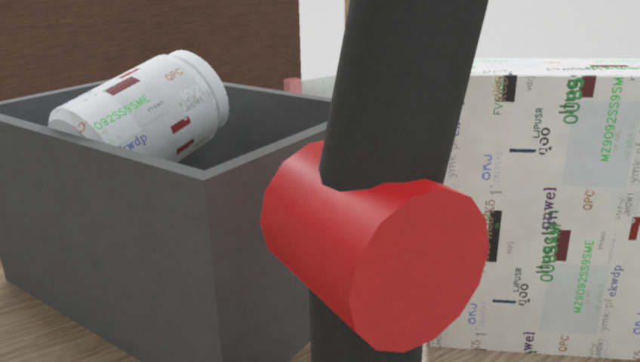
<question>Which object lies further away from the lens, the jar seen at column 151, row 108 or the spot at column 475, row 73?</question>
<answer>jar seen at column 151, row 108</answer>
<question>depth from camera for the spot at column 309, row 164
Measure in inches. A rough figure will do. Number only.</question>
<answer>11</answer>
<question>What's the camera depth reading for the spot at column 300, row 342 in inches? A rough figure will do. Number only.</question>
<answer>17</answer>
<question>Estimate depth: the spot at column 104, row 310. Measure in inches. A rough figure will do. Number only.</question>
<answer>17</answer>
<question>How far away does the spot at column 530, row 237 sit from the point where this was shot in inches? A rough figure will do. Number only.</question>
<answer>15</answer>
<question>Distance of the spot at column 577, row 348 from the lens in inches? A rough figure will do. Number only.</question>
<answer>17</answer>
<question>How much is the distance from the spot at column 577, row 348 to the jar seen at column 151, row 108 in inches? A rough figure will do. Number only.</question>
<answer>15</answer>
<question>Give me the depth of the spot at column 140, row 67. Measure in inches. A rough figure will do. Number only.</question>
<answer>18</answer>
